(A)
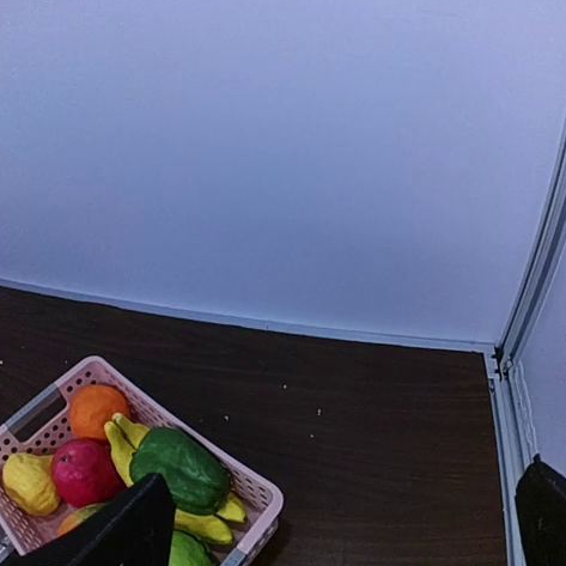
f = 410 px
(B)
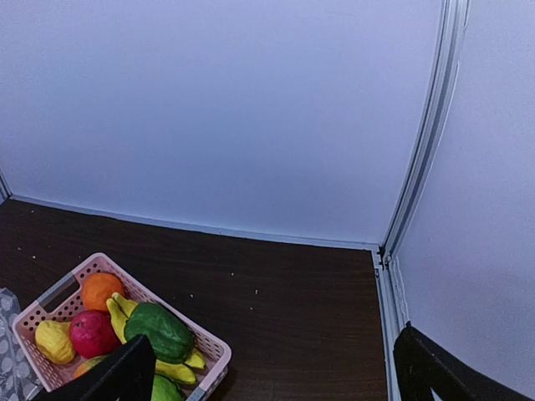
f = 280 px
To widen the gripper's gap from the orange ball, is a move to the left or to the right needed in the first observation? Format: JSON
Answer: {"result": "right"}
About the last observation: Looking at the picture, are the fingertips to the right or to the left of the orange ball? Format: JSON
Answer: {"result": "right"}
